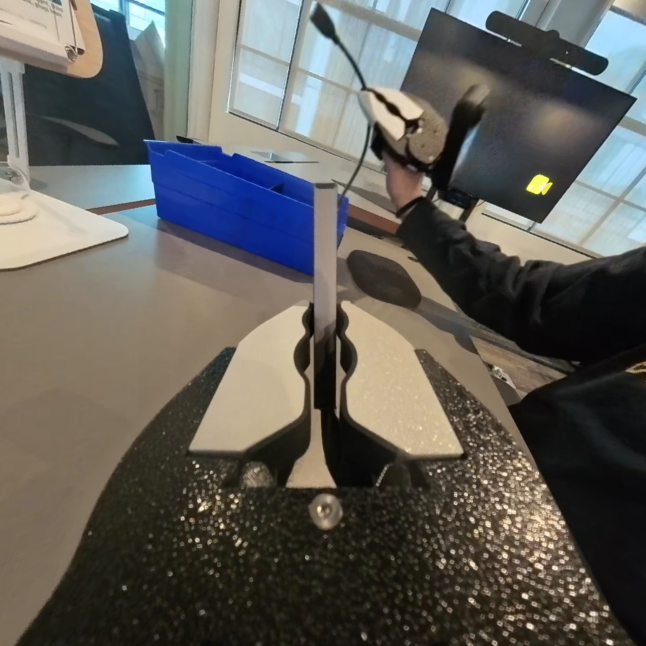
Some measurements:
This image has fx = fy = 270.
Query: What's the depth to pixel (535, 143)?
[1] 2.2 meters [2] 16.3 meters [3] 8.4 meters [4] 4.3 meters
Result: [1]
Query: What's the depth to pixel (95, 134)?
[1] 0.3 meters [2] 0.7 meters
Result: [2]
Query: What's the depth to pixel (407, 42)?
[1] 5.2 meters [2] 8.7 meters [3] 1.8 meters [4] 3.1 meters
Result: [4]
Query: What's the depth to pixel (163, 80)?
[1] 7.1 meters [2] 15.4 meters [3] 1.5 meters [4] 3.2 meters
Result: [4]
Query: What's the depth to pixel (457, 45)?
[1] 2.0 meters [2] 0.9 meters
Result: [1]
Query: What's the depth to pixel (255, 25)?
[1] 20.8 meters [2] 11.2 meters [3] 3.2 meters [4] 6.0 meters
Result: [3]
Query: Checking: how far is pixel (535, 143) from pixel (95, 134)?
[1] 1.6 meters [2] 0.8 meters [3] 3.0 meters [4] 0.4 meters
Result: [3]
